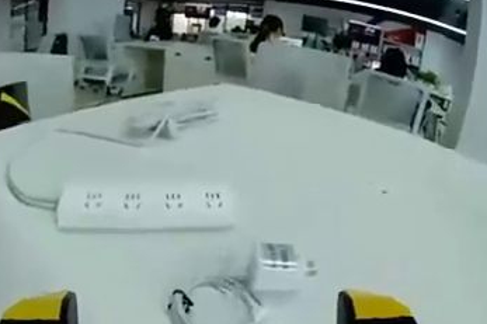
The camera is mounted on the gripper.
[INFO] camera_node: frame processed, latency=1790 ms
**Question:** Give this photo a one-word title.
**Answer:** Office

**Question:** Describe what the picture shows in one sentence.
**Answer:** A white table holds a power strip and a small plug adapter with a cable, with two yellow and black gripper tips at the bottom edge and people at desks in an office behind.

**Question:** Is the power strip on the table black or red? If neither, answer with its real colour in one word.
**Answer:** White

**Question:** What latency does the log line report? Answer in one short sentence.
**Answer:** The reported latency is 1790 ms.

**Question:** How far apart are the strip at (x=148, y=206) and the charger at (x=278, y=264) in real space, point to point? No need to be exact. Don't use digits.
**Answer:** One hundred fifty-seven millimetres

**Question:** How long is the strip at (x=148, y=206) at its longest point? No need to be exact. Don't use digits.
**Answer:** Two hundred six millimetres

**Question:** From this vantage point, how far off is the charger at (x=278, y=264)? No need to be exact. Don't use digits.
**Answer:** Two hundred forty millimetres

